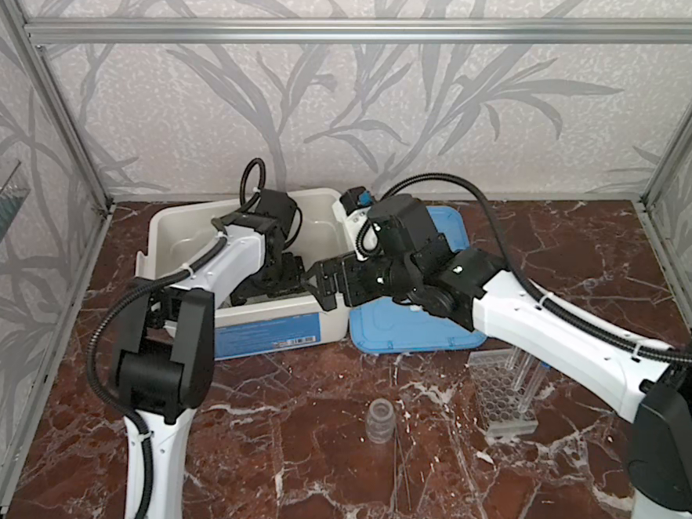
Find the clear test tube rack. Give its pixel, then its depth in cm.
(508, 384), 93.8 cm
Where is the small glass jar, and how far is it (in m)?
(380, 422), 0.848 m
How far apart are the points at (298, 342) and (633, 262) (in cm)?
67.8
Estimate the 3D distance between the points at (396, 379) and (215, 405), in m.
0.302
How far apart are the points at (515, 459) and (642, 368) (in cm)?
45.3
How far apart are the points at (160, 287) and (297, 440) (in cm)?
40.6
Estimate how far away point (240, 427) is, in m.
0.917
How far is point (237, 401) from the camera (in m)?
0.948
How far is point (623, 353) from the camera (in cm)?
50.4
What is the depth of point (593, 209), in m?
1.234
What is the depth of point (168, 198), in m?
1.262
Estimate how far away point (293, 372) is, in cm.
98.0
